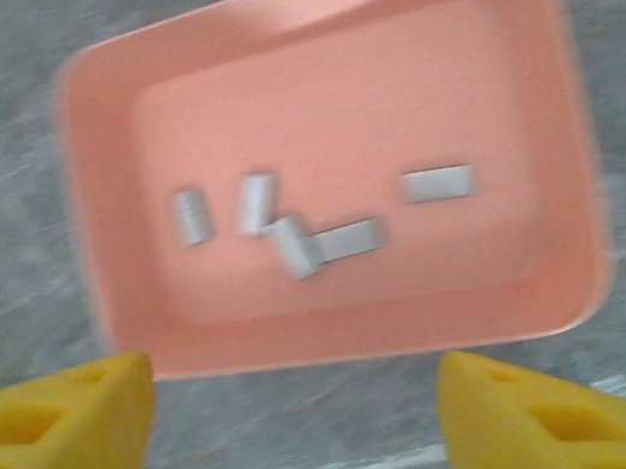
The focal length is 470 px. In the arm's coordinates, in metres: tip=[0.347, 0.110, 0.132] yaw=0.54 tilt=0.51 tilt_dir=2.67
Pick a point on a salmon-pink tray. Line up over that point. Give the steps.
Salmon-pink tray: at (531, 56)
Spot straight below the gripper: (370, 273)
Offset right in the image ≈ 0.058 m
Offset up in the image ≈ 0.083 m
Image right, in the arm's axes = (cos(yaw), sin(yaw)) = (cos(0.54), sin(0.54)) = (0.858, 0.514)
Image up, in the arm's axes = (-sin(yaw), cos(yaw)) = (-0.514, 0.858)
Move = offset right · image right + offset up · image up = 0.058 · (0.858, 0.514) + 0.083 · (-0.514, 0.858) = (0.007, 0.101) m
Goal = tip + move = (0.347, 0.110) + (0.007, 0.101) = (0.354, 0.211) m
Length of the move = √(0.007² + 0.101²) = 0.101 m
Lined up before the move (within 0.02 m)? 0.101 ≥ 0.02, so no
